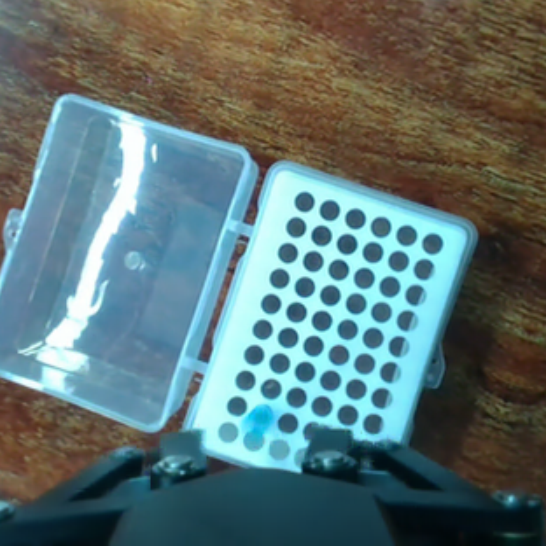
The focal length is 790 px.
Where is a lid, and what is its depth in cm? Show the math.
Pixel: (105, 294)
Opposite edges: (68, 399), (157, 124)
Size in pixels = sqrt((157 - 68)**2 + (399 - 124)**2) = 289 px
Physical size ~ 12.7 cm
Depth = focal length * physical size / size in pixels = 790 * 12.7 / 289 = 34.7 cm
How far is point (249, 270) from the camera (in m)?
0.31
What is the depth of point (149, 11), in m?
0.37
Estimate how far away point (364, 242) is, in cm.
30.7
